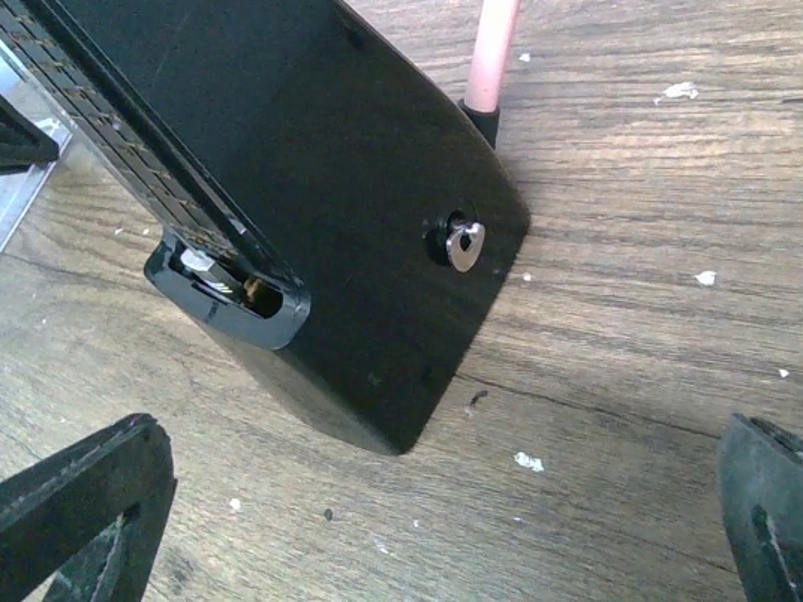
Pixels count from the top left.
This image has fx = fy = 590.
Input: To grab the black metronome, do I steer left or right? Reply in plain English.
Output: With respect to the fingers, the black metronome is located on the left.
Input: Tell me the distance from the viewpoint to the black metronome. Report lengths in meters. Reply in plain English.
Output: Seen from the camera, the black metronome lies at a depth of 0.153 m.
Input: Vertical misalignment, gripper frame, to the black metronome: how much and which way (meters)? Reply in plain English.
Output: The up/down offset of the black metronome from the tool axis, in the gripper frame, is 0.012 m up.
